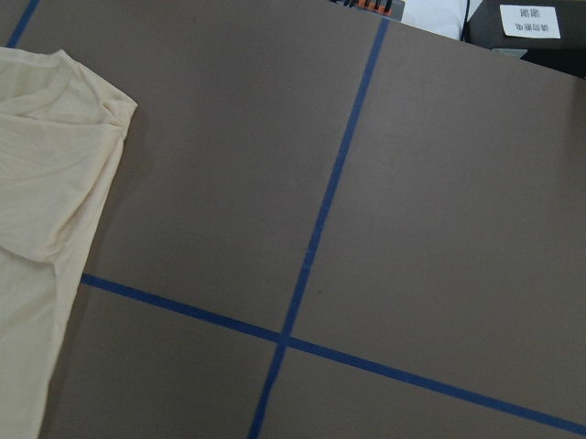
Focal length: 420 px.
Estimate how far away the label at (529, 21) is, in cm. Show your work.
Real span ~ 8.0 cm
Edges: (502, 20), (558, 23)
Span in pixels = sqrt((558 - 502)**2 + (23 - 20)**2) = 56 px
Distance from the camera = focal length * real span / span in pixels = 420 * 8.0 / 56 = 60.0 cm
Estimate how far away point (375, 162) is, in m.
0.478
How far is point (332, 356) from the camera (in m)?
0.428
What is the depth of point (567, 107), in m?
0.509
